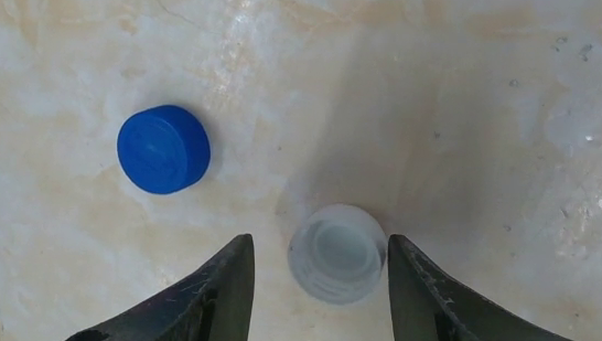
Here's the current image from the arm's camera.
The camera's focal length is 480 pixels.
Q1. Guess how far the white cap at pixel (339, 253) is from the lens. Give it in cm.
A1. ~15.0 centimetres

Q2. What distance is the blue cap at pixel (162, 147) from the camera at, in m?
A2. ~0.162 metres

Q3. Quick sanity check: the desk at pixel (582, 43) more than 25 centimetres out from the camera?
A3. No

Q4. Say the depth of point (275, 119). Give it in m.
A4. ~0.159 metres

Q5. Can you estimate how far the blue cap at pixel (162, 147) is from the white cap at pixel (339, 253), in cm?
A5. ~6.8 centimetres

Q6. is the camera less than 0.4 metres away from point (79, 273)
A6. Yes

